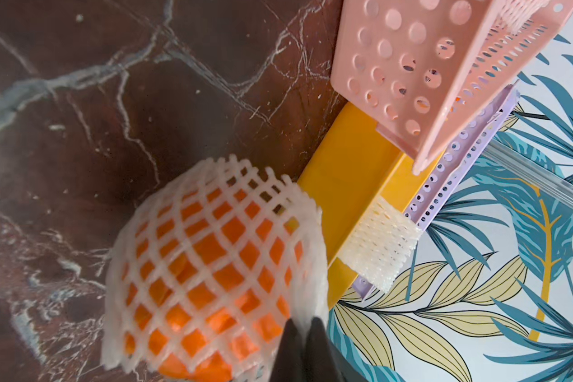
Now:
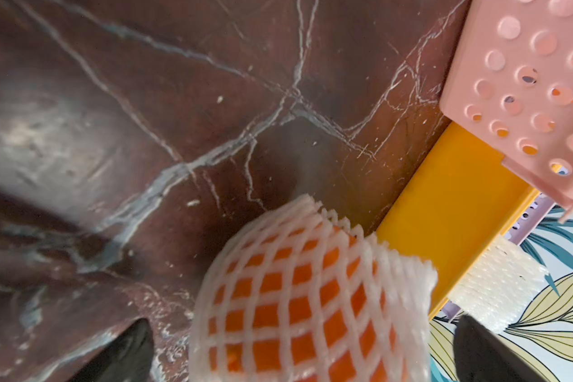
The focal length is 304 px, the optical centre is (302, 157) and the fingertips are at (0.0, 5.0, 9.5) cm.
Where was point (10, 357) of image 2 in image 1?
out of view
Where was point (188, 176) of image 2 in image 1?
[48, 95]
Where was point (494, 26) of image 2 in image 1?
[362, 6]
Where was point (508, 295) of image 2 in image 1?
[392, 255]
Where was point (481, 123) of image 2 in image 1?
[359, 94]
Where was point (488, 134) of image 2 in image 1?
[365, 104]
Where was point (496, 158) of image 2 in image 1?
[373, 126]
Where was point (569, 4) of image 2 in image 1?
out of view
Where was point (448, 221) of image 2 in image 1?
[341, 187]
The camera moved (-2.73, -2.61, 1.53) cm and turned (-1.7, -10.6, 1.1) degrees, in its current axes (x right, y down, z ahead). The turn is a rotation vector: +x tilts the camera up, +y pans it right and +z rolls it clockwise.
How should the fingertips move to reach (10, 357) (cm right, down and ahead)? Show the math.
Same point in image 1: out of view, so can't triangulate
Estimated depth ≈ 9.0 cm
Right of the camera ≈ -8.7 cm
Down from the camera ≈ 5.6 cm
Offset = (right, down, depth) − fingertips = (-8.7, 5.6, 9.0) − (0.0, 5.0, 9.5) = (-8.7, 0.6, -0.5) cm
Between the fingers? no
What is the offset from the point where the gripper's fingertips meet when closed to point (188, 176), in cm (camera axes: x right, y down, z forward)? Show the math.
Same point in image 1: (48, 95)
Lens distortion: small
With the camera's turn undone = (48, 95) rotated by (1.7, 10.6, -1.1) degrees = (129, 97)
Parallax in y = 97 − 176 = -79 px
Pixels from centre = 97 − 157 = -60 px
Depth = (focal length × move down − pixels from centre × move ahead) / parallax = (304 × (-2.61) − (-60) × 1.53) / (-79) = (-793.44 − (-91.8)) / (-79) = -701.64 / (-79) = 8.9 cm
Right of the camera = (x − centre x) × depth / focal length = (188 − 302) × 8.9 / 304 = -3.3 cm
Down from the camera = (y − centre y) × depth / focal length = (176 − 157) × 8.9 / 304 = 0.6 cm
Offset = (right, down, depth) − fingertips = (-3.3, 0.6, 8.9) − (0.0, 5.0, 9.5) = (-3.3, -4.4, -0.6) cm
Between the fingers? no
